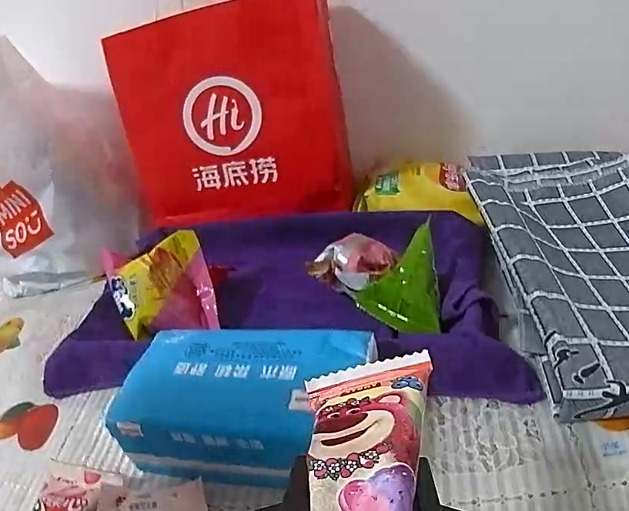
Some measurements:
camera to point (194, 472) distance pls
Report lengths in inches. 10.4 inches
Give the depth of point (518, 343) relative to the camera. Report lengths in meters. 0.323 meters
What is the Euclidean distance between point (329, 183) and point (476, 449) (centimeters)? 30.5 centimeters
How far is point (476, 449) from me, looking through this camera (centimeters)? 25.6 centimeters
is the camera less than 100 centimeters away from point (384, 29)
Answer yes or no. Yes
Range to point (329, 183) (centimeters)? 48.1 centimeters
